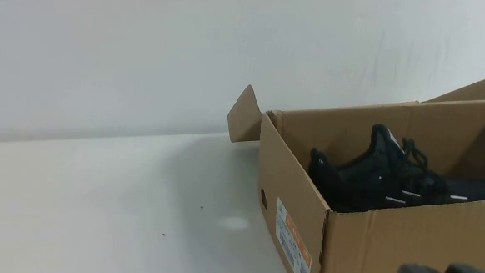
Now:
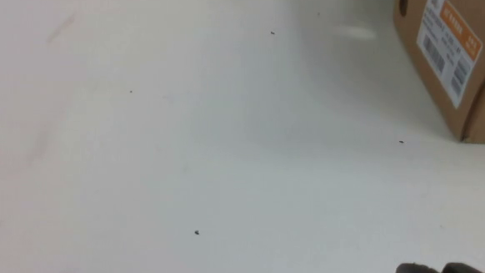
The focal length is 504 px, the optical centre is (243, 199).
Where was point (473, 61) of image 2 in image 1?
[309, 268]
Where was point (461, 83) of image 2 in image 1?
out of view
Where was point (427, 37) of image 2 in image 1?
[281, 234]
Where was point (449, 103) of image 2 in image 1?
out of view
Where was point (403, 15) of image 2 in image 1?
[265, 207]
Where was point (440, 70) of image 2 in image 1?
[292, 264]
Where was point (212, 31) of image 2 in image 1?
[114, 241]
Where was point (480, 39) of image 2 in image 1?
[309, 254]
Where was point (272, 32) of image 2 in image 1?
[164, 234]
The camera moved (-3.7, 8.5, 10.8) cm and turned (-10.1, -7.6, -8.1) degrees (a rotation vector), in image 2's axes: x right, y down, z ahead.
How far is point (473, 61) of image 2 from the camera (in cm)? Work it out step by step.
In image 1: (309, 268)
Lens distortion: small
With the camera's turn undone = (309, 268) rotated by (10.1, 7.6, 8.1) degrees = (373, 193)
Shift in y = 193 - 61 = 132 px
Pixels from centre = 193 - 199 = -6 px
Depth = (focal length · move down - pixels from centre · move ahead) / shift = (504 · 8.5 - (-6) · 10.8) / 132 = (4284 - (-64.8)) / 132 = 4348.8 / 132 = 32.9 cm
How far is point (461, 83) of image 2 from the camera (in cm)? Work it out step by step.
In image 1: out of view, so can't triangulate
Depth by eye ≈ 35.3 cm
